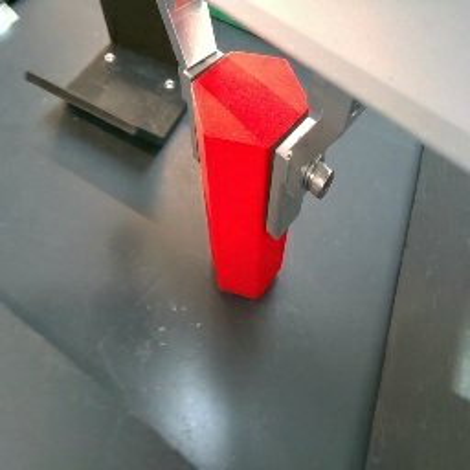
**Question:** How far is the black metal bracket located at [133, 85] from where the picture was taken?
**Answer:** approximately 28.4 cm

